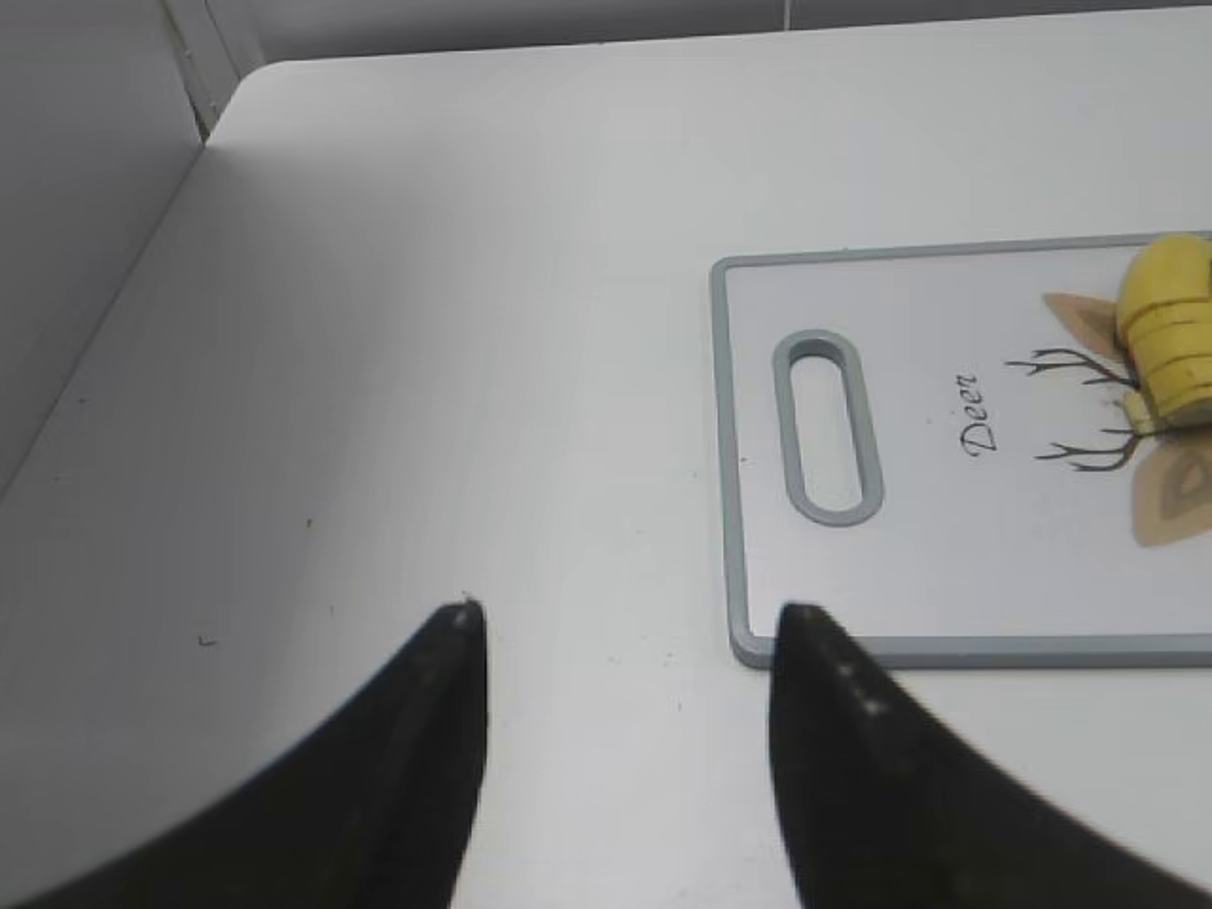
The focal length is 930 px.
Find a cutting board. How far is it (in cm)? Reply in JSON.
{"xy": [957, 525], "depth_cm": 37.4}
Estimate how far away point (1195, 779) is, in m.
0.311
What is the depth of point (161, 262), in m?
0.536
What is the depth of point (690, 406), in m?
0.432
